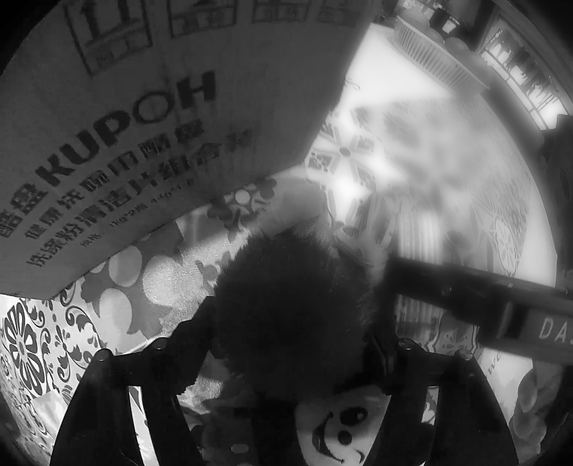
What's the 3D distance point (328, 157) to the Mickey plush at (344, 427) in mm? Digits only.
173

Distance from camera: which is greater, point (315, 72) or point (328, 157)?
point (328, 157)

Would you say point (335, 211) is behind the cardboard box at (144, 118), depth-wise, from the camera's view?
Yes.

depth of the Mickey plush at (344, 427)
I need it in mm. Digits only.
70

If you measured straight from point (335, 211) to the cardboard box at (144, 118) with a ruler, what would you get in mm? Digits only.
127

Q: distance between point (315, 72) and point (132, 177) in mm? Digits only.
86

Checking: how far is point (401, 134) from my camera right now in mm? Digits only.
185

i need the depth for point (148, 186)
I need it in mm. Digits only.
84

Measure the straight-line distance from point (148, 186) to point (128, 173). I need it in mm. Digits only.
16

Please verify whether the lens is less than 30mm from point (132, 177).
No.

